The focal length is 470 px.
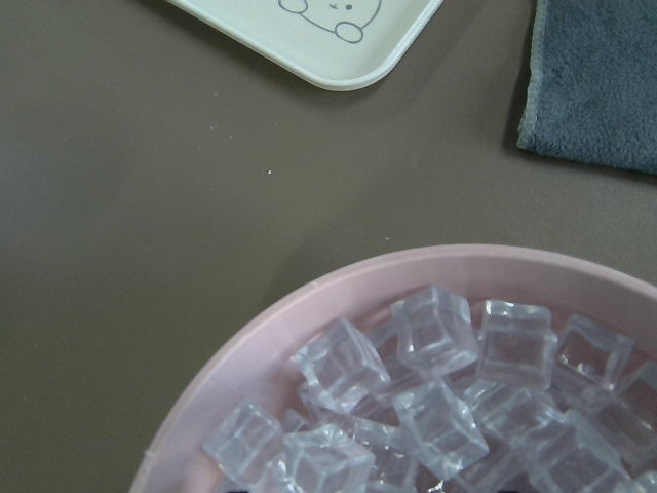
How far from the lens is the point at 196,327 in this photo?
0.247 metres

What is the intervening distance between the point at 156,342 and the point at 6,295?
3.85 inches

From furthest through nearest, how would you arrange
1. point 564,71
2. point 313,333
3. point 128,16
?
point 128,16 > point 564,71 > point 313,333

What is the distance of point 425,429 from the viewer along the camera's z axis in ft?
0.554

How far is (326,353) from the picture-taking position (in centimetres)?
16.9

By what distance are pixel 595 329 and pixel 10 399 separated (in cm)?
27.9

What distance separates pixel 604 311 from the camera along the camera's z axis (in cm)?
14.8

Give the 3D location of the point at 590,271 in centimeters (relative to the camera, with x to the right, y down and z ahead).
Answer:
(7.9, 0.8, 14.4)

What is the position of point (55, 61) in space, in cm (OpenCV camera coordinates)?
(-17.8, -12.0, 30.9)

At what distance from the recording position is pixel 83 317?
0.258 metres

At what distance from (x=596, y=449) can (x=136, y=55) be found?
0.316 metres

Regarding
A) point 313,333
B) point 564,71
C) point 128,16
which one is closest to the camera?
point 313,333

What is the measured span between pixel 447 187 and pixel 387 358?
11.1 centimetres

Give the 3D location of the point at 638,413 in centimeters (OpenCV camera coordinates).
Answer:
(9.7, 5.3, 14.9)

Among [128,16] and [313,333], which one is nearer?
[313,333]

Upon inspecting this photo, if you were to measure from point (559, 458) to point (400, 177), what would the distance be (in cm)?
14.9

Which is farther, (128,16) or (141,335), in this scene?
(128,16)

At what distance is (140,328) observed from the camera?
0.826ft

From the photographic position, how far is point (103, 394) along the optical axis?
0.245m

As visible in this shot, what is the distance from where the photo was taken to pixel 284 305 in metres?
0.148

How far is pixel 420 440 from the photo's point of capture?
169mm

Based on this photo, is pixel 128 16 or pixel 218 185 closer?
pixel 218 185

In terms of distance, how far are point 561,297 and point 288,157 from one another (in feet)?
0.533
